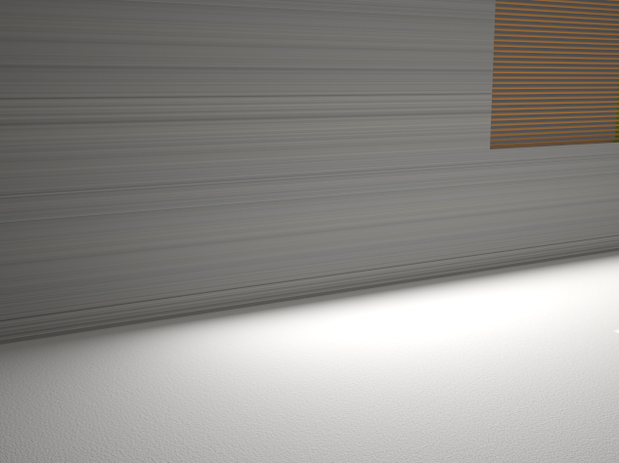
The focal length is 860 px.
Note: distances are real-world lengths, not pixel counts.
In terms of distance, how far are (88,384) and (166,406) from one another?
355mm

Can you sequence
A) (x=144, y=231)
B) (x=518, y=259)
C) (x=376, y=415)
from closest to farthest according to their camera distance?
(x=376, y=415), (x=144, y=231), (x=518, y=259)

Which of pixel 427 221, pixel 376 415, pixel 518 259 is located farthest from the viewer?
pixel 518 259

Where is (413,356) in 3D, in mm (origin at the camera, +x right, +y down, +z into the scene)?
(396, 475, 3343)

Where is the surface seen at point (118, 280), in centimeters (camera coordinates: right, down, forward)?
(-80, 21, 363)

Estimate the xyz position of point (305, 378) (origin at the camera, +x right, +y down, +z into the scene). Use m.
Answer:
(-0.01, 0.52, 3.09)

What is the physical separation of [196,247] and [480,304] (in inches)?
53.4

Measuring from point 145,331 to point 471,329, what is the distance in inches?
53.8

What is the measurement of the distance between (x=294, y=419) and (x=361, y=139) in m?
1.79

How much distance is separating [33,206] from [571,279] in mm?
2749

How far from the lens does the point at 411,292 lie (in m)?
4.27

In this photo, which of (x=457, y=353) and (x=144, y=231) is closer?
(x=457, y=353)

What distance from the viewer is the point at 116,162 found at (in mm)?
3538

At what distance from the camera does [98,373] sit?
311cm

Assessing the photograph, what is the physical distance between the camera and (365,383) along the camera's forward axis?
10.0ft

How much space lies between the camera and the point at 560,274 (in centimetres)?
468

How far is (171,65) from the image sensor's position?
11.8ft

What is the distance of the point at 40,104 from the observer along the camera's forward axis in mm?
3333

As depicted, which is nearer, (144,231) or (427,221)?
(144,231)

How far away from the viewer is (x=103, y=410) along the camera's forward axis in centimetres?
278

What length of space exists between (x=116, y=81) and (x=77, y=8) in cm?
33

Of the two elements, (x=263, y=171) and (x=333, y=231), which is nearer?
(x=263, y=171)

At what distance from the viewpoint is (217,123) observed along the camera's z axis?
3750mm
